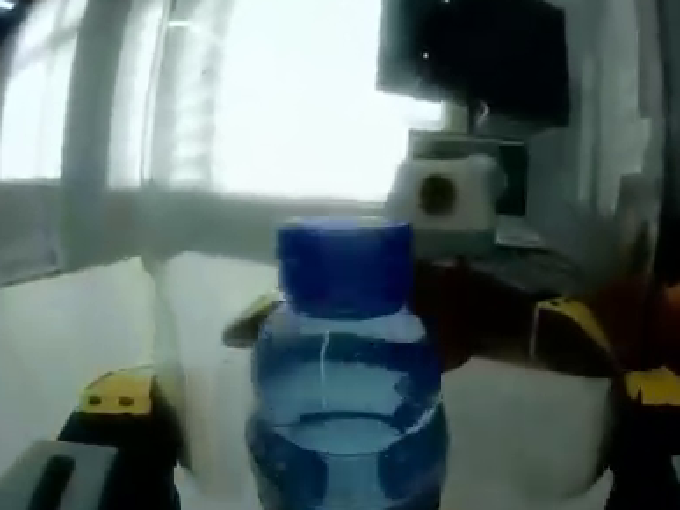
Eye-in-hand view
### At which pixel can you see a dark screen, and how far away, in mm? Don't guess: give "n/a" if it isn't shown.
(473, 37), 786 mm

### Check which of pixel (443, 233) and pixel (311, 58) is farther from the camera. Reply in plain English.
As for pixel (443, 233) and pixel (311, 58), the farther away is pixel (311, 58).

